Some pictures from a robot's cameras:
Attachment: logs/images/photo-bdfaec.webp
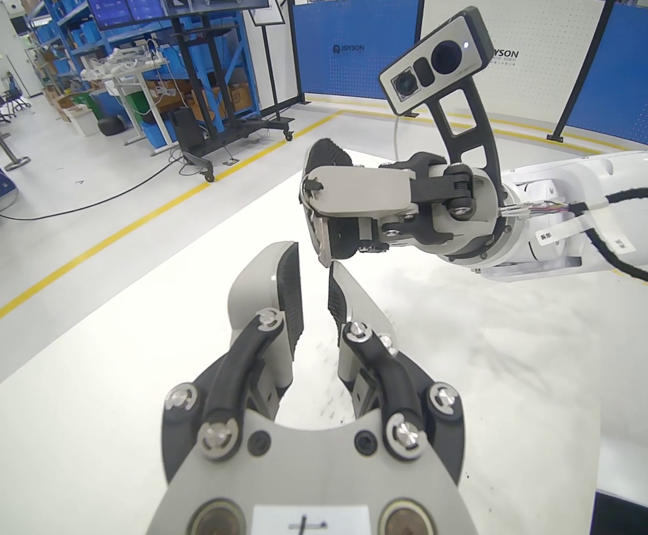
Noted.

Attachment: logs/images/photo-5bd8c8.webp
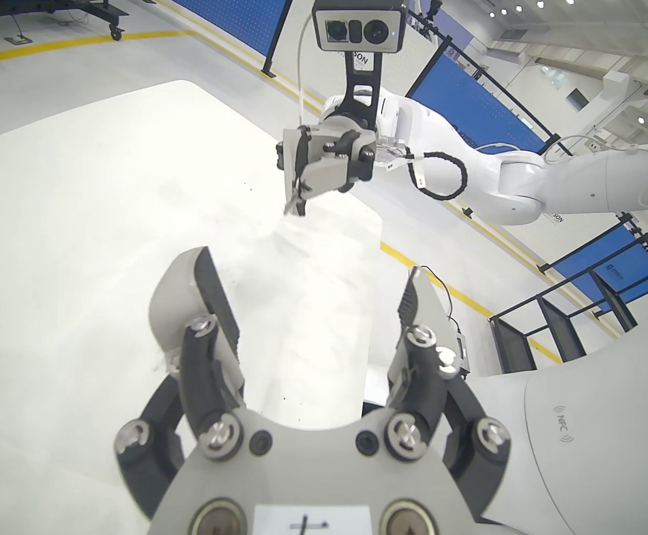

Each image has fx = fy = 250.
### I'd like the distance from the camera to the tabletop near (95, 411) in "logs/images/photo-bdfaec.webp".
The camera is 0.26 meters from the tabletop near (95, 411) in "logs/images/photo-bdfaec.webp".

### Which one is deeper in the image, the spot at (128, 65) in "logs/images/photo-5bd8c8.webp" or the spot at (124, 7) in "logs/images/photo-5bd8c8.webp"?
The spot at (124, 7) in "logs/images/photo-5bd8c8.webp" is further.

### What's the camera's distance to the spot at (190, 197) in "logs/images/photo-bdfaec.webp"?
1.86 meters from the camera.

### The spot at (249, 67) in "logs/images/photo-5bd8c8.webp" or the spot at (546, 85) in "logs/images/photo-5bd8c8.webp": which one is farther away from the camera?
The spot at (546, 85) in "logs/images/photo-5bd8c8.webp", by depth.

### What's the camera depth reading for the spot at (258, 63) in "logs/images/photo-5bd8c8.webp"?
I'd estimate 2.72 meters.

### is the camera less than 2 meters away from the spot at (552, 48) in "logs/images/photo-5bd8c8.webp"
No.

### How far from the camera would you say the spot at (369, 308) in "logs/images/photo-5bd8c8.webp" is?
It's 0.47 meters away.

